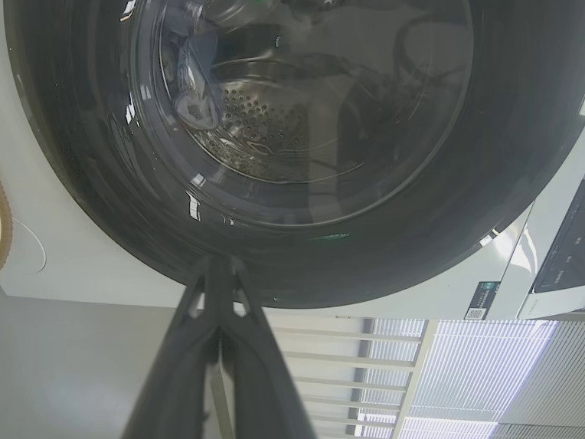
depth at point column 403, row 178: 36.2 cm
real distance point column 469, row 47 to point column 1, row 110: 42.6 cm
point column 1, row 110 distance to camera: 32.3 cm
